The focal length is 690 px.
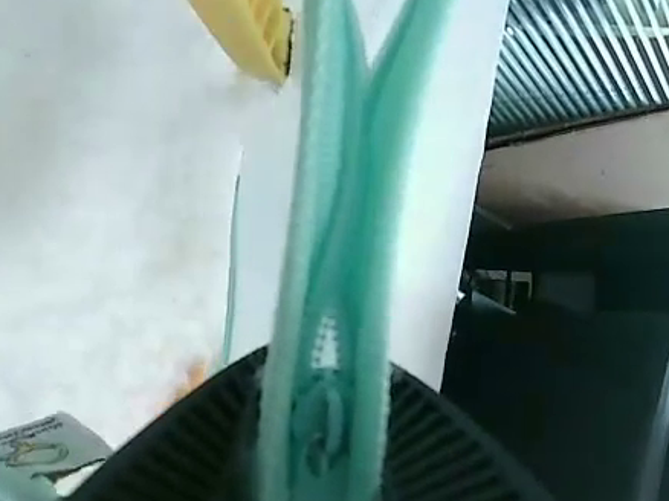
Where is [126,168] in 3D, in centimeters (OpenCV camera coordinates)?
(-10.8, -4.2, 36.0)

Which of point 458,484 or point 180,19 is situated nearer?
point 458,484

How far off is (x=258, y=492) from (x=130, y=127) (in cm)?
28.9

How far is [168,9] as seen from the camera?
1.237 feet

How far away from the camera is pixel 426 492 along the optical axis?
95 mm

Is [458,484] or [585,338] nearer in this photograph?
[458,484]

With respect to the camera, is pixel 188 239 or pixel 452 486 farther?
pixel 188 239

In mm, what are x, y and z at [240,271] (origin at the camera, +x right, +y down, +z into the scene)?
(-58, 13, 427)

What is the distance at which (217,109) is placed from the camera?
1.337 ft

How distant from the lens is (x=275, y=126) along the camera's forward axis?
447mm

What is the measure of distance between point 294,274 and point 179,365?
29.9 cm

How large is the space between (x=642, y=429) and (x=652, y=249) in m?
1.208

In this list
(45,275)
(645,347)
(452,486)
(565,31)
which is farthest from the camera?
(565,31)

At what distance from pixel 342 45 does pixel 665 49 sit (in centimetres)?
116.0

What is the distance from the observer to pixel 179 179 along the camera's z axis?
38.8 cm

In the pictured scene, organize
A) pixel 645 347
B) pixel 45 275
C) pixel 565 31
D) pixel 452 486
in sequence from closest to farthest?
pixel 452 486
pixel 45 275
pixel 645 347
pixel 565 31

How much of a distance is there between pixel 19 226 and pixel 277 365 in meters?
0.247

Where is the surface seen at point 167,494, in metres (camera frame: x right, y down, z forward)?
(-0.023, 0.033, 0.093)

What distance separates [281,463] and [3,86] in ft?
0.871

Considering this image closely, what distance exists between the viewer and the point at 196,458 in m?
0.101

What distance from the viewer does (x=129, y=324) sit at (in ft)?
1.198

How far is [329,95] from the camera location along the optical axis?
0.112 m

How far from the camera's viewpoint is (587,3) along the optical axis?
1048 mm
